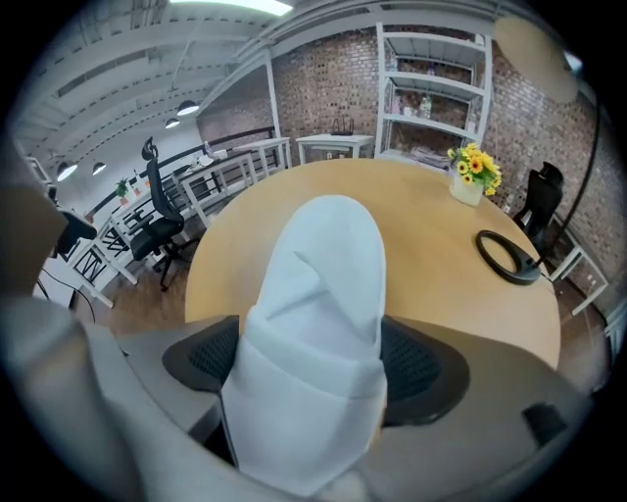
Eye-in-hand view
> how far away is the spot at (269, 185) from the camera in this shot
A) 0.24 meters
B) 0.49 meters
B
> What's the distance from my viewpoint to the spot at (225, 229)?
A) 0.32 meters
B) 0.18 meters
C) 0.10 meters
A
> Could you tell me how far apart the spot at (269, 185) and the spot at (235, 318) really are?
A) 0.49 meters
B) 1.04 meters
A
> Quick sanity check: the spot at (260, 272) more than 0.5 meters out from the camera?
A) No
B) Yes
A
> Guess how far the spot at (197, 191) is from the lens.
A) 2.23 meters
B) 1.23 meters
A
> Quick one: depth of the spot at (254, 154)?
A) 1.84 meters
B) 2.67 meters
B
